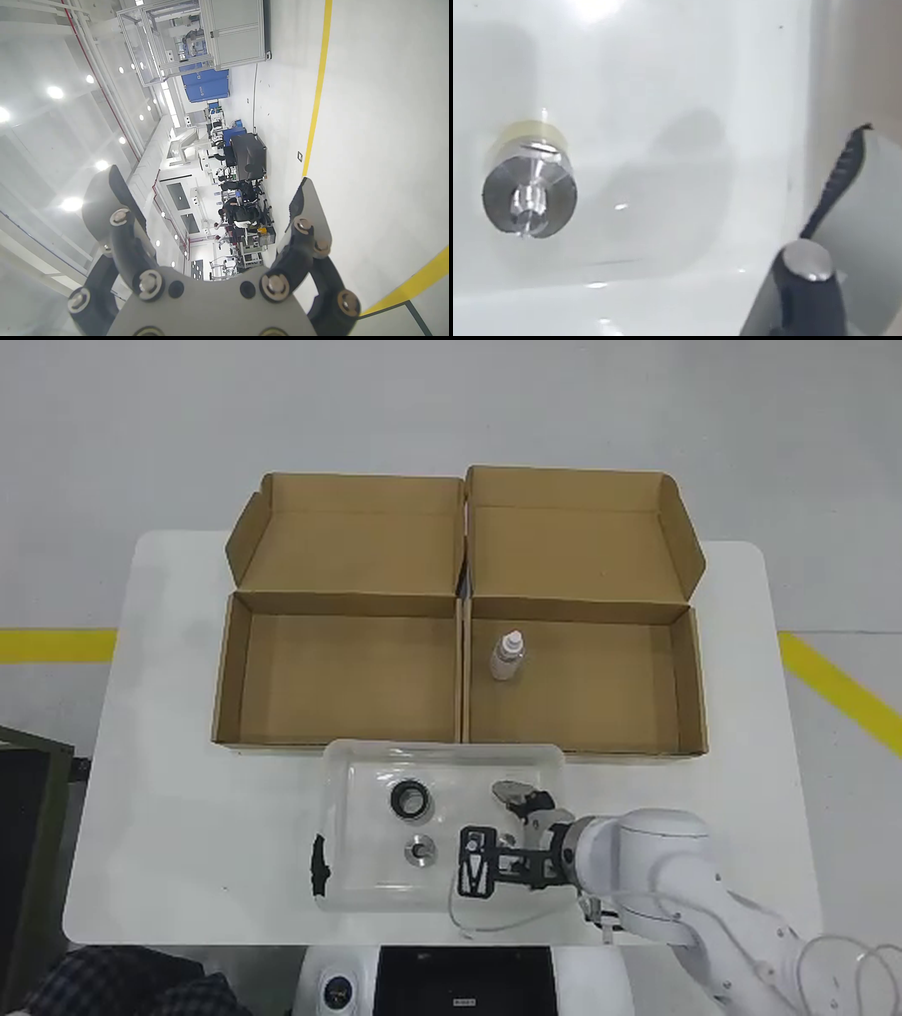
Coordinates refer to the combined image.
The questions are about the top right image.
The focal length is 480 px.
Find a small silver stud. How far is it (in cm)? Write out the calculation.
Pixel: (528, 201)
Edge pixels: (483, 182), (576, 191)
Span in the image = √((576 - 483)² + (191 - 182)²) = 93 px
Physical span ≈ 2.5 cm
Depth = focal length · physical span / span in the image = 480 · 2.5 / 93 = 12.9 cm
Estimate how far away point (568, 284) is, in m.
0.185
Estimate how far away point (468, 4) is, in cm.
15.8
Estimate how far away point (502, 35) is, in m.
0.162
